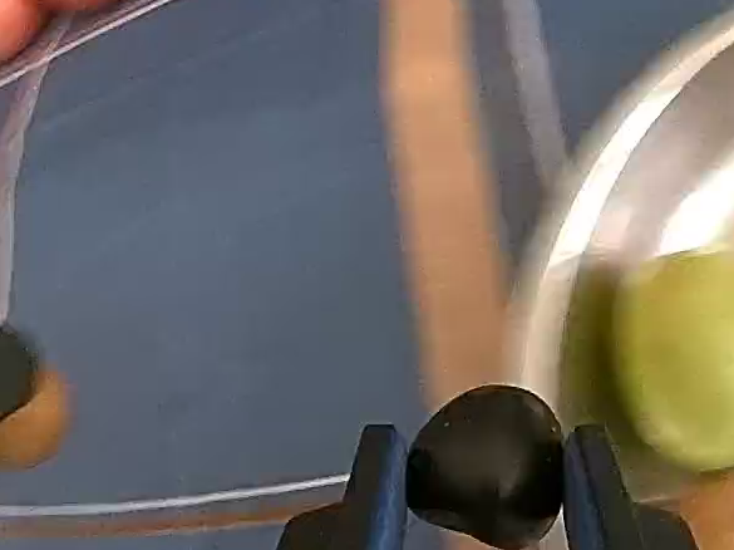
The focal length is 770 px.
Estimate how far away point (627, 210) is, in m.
0.188
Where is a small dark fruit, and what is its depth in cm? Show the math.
Position in the image: (487, 481)
Edge pixels: (485, 386), (485, 544)
Size in pixels = 544 - 386 = 158 px
Physical size ≈ 2.6 cm
Depth = focal length × physical size / size in pixels = 770 × 2.6 / 158 = 12.7 cm
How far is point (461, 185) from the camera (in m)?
0.226
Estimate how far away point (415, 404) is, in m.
0.207
